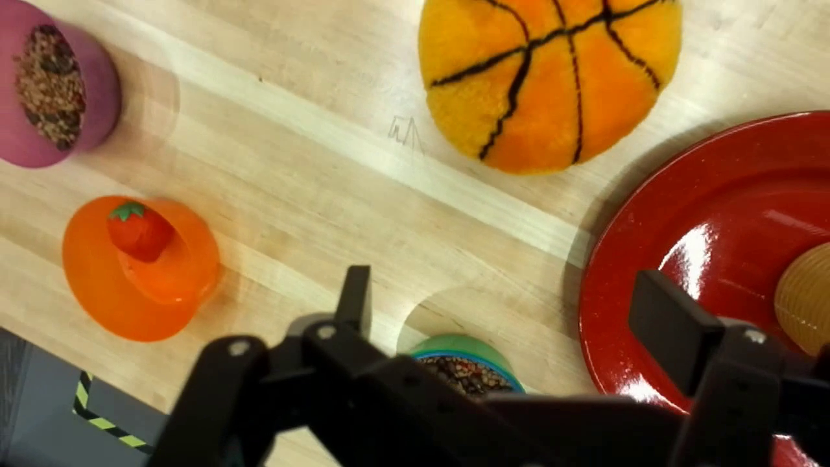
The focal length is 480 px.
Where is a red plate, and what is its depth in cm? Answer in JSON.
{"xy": [724, 216], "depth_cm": 32.1}
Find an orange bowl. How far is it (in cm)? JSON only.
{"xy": [142, 299], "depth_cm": 42.1}
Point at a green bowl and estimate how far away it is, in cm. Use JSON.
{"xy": [459, 346], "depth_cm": 35.2}
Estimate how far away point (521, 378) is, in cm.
38.5
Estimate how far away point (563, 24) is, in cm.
21.9
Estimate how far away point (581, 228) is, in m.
0.345
